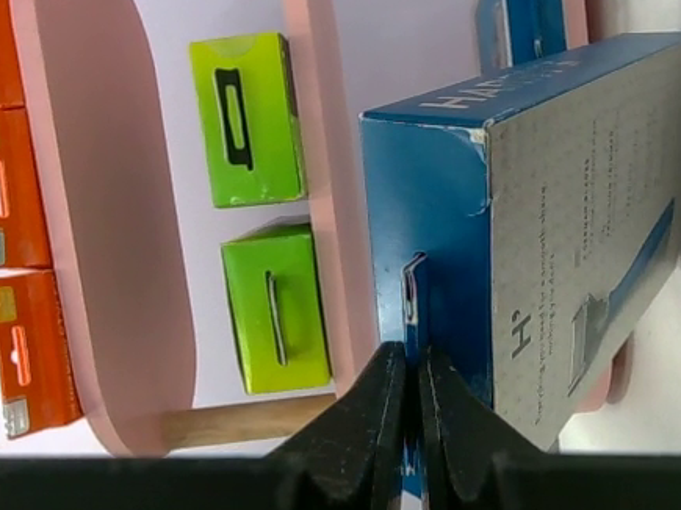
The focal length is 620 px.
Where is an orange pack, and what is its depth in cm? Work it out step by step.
Location: (33, 355)
Endpoints: (15, 276), (45, 428)
Size in pixels = sqrt((45 - 15)^2 + (428 - 276)^2) = 155 px
Actual size ≈ 9.5 cm
Distance from the camera = focal length * actual size / size in pixels = 620 * 9.5 / 155 = 38.0 cm
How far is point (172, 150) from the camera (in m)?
0.668
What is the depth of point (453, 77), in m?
0.662
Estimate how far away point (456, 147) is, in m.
0.124
